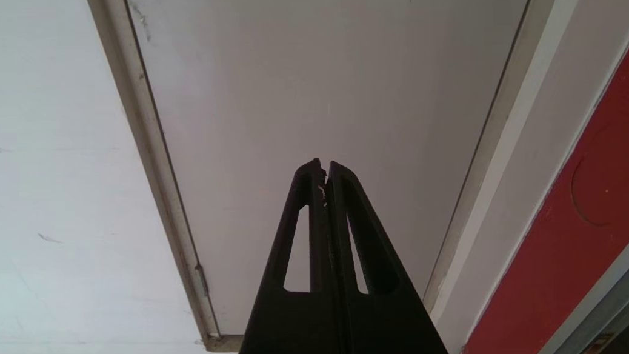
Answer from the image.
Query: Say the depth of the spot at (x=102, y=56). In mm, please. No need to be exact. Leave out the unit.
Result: 494
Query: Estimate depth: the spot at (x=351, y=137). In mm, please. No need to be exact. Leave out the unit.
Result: 633
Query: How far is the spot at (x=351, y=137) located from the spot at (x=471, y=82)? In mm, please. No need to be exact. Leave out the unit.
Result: 190
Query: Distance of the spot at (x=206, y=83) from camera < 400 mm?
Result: no
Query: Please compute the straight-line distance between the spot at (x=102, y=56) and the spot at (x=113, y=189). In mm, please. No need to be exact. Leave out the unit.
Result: 230
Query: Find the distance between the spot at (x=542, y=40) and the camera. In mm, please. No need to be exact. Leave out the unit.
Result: 548
